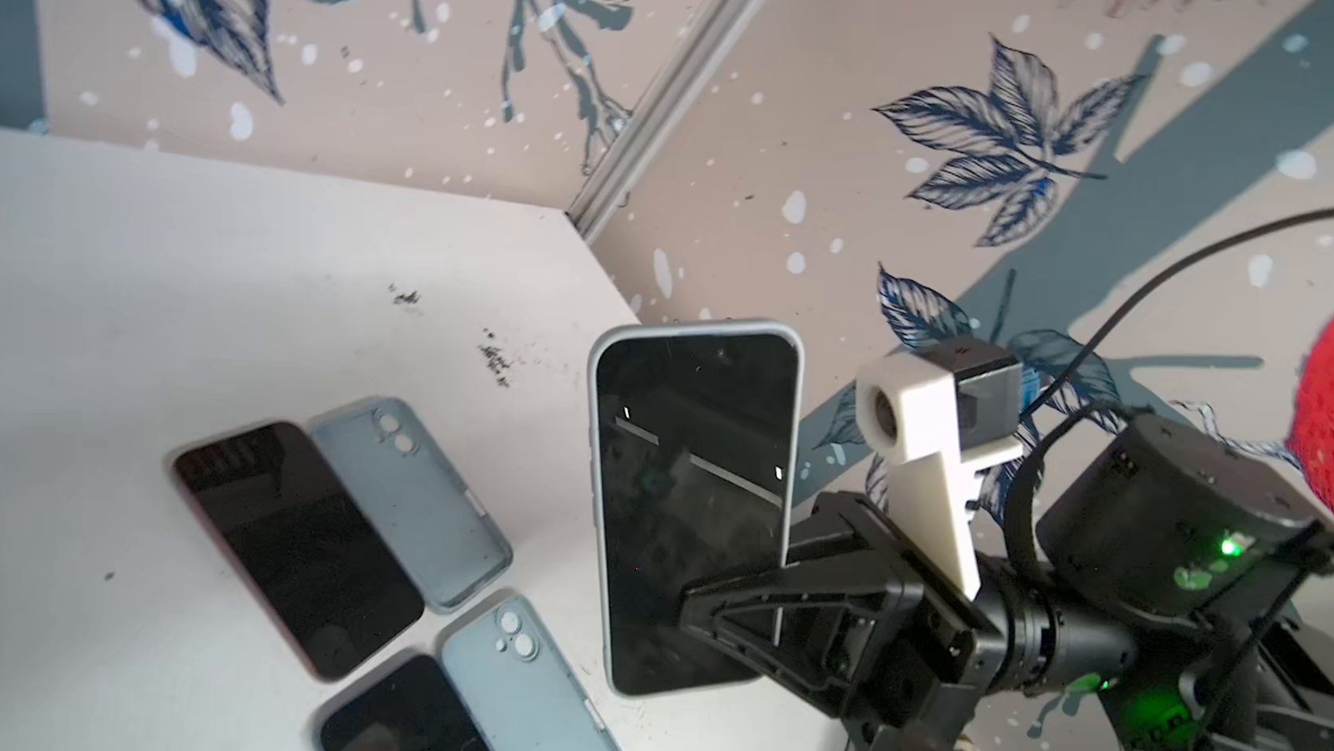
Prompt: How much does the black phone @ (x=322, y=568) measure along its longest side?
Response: Measured end to end, the black phone @ (x=322, y=568) is approximately 145 mm.

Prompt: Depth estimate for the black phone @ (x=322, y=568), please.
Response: Relative to the camera, the black phone @ (x=322, y=568) sits at a depth of 313 mm.

